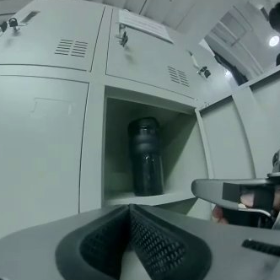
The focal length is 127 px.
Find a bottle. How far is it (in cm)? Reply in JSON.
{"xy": [146, 155], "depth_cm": 30.1}
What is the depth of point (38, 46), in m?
0.210
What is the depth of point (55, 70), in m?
0.207
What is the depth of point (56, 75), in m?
0.206
